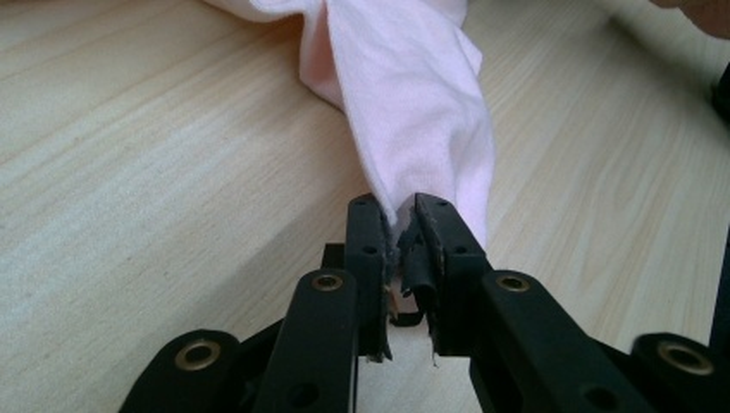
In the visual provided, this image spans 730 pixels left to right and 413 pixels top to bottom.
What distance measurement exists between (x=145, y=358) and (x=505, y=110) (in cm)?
17.1

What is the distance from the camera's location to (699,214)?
7.90 inches

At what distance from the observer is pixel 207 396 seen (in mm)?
51

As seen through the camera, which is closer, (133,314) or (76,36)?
(133,314)

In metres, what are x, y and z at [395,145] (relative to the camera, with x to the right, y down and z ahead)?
(0.008, -0.016, 0.098)

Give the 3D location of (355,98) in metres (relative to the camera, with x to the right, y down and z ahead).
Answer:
(-0.003, -0.029, 0.099)

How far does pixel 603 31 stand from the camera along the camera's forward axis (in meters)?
0.240

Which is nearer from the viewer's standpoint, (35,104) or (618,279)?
(35,104)

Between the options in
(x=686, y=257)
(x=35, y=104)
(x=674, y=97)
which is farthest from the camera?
(x=674, y=97)

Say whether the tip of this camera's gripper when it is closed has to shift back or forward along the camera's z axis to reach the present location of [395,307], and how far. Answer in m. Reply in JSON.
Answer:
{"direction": "back", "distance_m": 0.023}

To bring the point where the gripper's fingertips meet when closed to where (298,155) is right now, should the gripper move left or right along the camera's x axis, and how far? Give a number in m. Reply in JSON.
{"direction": "left", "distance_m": 0.033}

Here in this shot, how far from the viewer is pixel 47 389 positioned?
0.087 metres

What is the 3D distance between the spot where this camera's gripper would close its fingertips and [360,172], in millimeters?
33

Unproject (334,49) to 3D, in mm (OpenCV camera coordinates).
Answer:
(-8, -43, 102)

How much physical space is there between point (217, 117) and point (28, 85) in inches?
2.06

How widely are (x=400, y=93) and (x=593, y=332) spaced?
12.0 centimetres

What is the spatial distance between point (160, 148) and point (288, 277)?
0.185 ft

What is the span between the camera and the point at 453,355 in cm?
7.9

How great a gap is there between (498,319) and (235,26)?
13.8cm

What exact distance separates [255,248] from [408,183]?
0.052 metres

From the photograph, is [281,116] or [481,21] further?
[481,21]

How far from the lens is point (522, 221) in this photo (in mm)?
155

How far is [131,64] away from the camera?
122 mm

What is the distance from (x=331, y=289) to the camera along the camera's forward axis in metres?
0.068

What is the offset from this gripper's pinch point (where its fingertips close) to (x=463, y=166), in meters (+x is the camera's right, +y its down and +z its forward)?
(0.023, -0.021, 0.011)

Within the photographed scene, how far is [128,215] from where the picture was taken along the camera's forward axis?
10.5 centimetres

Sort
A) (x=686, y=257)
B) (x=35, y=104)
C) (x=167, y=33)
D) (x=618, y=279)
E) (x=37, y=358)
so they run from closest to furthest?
(x=37, y=358)
(x=35, y=104)
(x=167, y=33)
(x=618, y=279)
(x=686, y=257)
